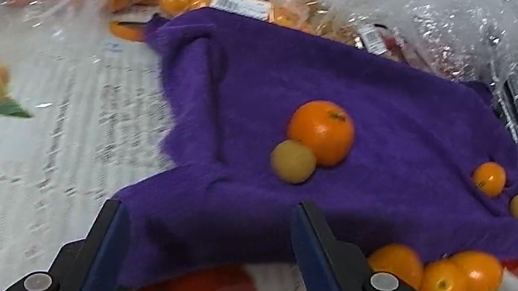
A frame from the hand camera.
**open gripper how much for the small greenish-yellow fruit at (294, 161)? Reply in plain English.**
Edge to edge, the small greenish-yellow fruit at (294, 161) spans 26 millimeters.

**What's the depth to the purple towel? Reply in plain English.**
Relative to the camera, the purple towel sits at a depth of 300 millimeters.

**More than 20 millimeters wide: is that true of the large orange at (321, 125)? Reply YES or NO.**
YES

